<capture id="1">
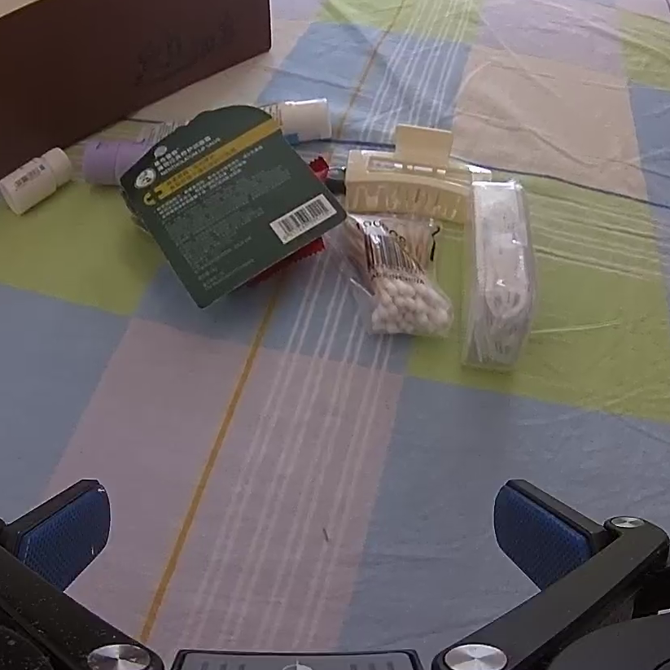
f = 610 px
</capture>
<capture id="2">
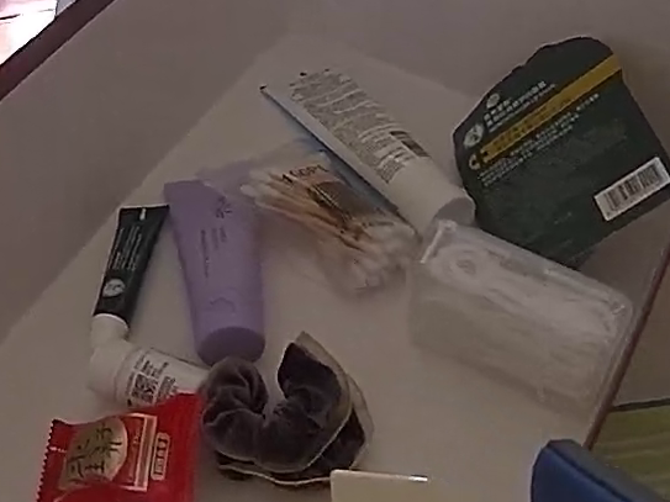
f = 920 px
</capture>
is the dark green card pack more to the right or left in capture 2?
right
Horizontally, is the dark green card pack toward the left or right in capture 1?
left
